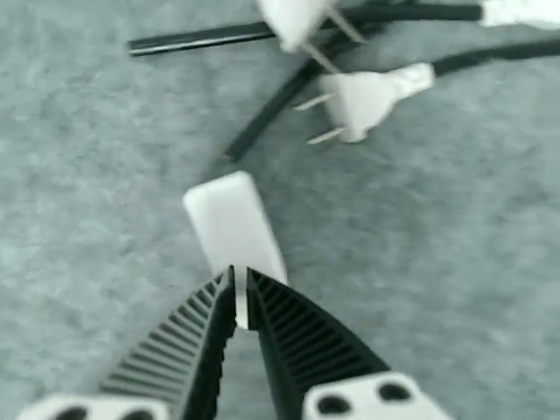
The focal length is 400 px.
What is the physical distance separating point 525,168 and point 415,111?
43mm

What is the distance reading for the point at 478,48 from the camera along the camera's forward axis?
0.126 m

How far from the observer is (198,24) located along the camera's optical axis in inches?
4.88

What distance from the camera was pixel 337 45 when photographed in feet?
0.414

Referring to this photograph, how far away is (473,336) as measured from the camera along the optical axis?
15.0cm

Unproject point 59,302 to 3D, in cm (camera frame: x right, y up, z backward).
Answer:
(-7.5, -3.4, -14.1)

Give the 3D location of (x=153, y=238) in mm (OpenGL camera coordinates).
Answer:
(-40, -11, -137)

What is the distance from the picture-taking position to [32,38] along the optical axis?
0.123m

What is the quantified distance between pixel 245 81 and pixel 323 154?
3.4cm

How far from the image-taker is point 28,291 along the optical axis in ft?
0.461

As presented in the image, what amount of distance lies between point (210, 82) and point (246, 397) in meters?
0.112

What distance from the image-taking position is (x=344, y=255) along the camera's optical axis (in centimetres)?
14.1

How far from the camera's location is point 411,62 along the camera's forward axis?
12.8cm

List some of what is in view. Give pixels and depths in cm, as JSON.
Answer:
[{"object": "counter", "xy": [455, 263], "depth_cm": 14.3}, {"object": "loose plug", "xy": [363, 97], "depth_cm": 12.4}, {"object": "white block", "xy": [229, 220], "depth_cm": 13.2}]
